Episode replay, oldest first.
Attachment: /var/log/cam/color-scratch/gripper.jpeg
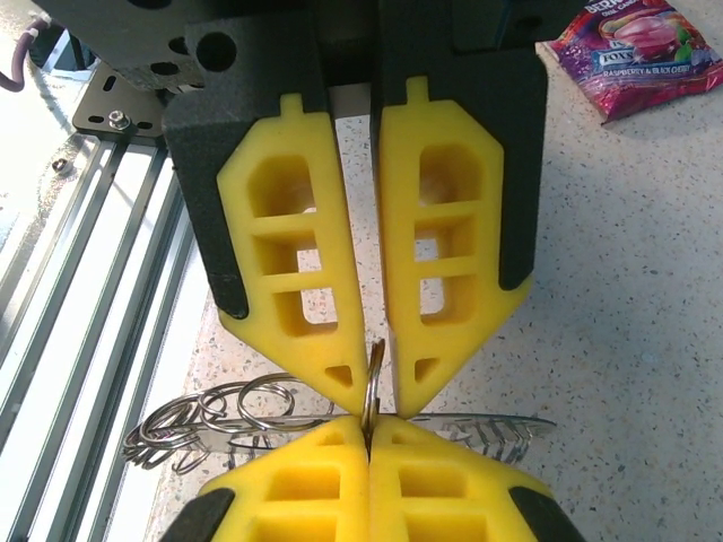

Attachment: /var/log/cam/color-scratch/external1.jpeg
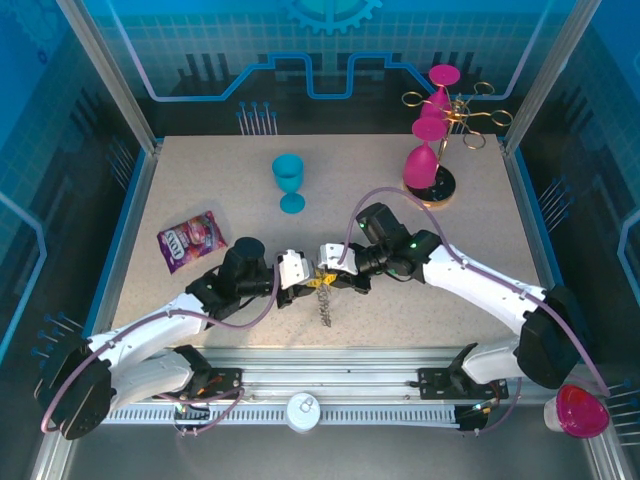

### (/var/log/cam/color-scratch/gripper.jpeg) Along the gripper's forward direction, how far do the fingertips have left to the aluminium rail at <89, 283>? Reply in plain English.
Counting only the direction the gripper points, the aluminium rail at <89, 283> is ahead of the jaw tips by 0.175 m.

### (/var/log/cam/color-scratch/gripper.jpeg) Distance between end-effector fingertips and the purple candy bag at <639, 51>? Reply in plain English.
The distance from the fingertips to the purple candy bag at <639, 51> is 0.402 m.

